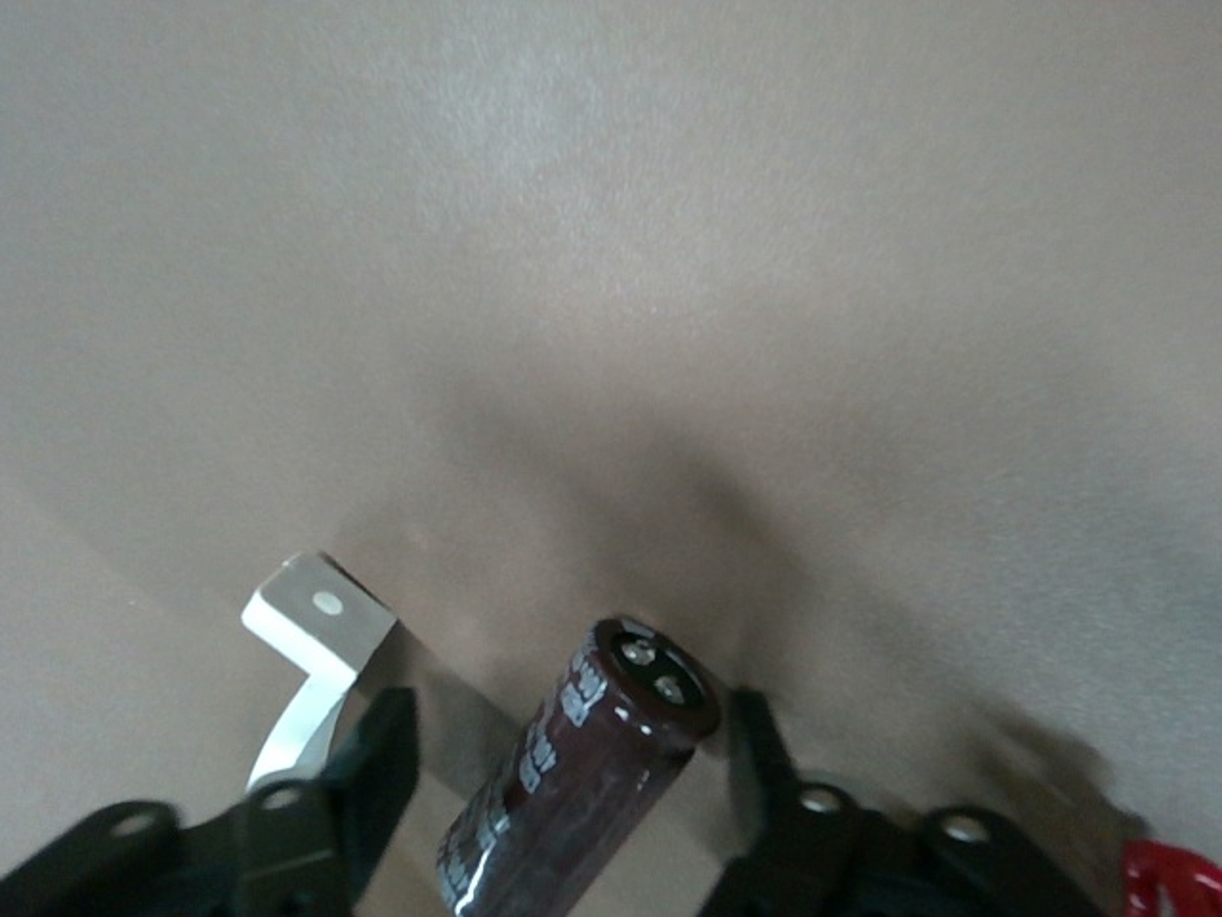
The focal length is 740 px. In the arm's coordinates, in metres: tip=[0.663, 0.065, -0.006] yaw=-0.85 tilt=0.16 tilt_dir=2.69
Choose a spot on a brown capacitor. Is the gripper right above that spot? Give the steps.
Brown capacitor: at (571, 774)
Going straight down, the gripper lands at: (570, 746)
Error right in the image ≈ 0.007 m
Error up in the image ≈ 0.012 m (as if seen from straight overhead; perspective puts the point's pixel below the landing spot)
Image right, in the arm's axes = (cos(yaw), sin(yaw)) = (cos(-0.85), sin(-0.85)) = (0.660, -0.751)
Image up, in the arm's axes = (-sin(yaw), cos(yaw)) = (0.751, 0.660)
Move = error right × image right + error up × image up = 0.007 × (0.660, -0.751) + 0.012 × (0.751, 0.660) = (0.014, 0.003) m
Target = tip + move = (0.663, 0.065) + (0.014, 0.003) = (0.677, 0.068) m
Length of the move = √(0.014² + 0.003²) = 0.014 m
Lined up (within 0.02 m)? 0.014 < 0.02, so yes
